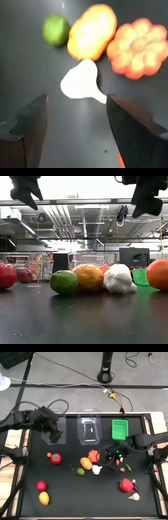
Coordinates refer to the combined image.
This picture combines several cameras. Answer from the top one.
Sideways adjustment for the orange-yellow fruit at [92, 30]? 2.7 cm right
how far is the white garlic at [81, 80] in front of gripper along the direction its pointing about 13.2 cm
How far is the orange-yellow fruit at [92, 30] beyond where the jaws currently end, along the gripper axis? about 14.8 cm
